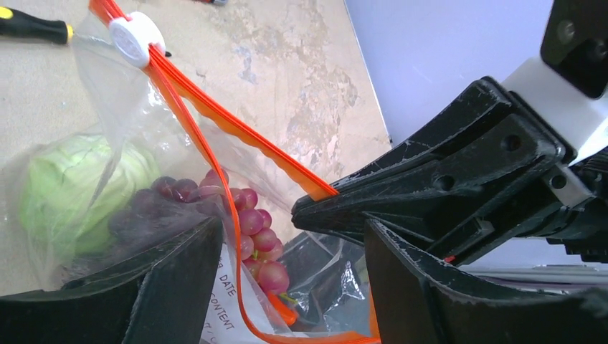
Report the depth value at the surface at (406, 226).
Answer:
Around 172mm
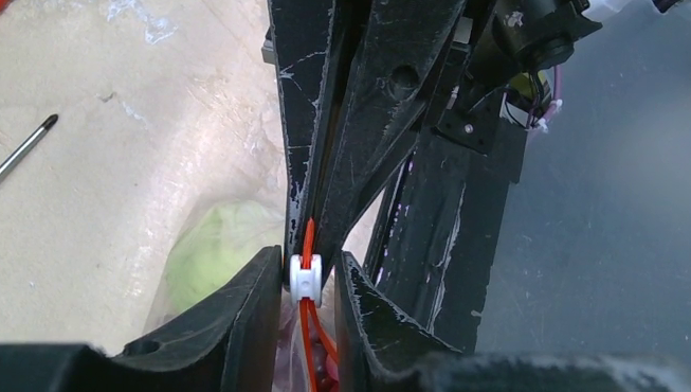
Report the depth value at the surface at (340, 107).
Answer:
Around 133mm
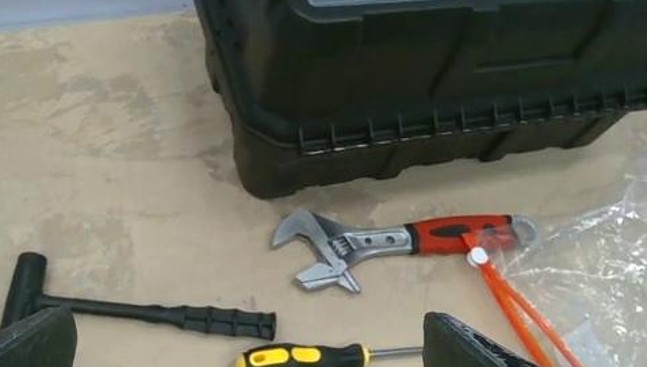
Report the depth value at the surface at (15, 341).
Answer:
Around 109mm
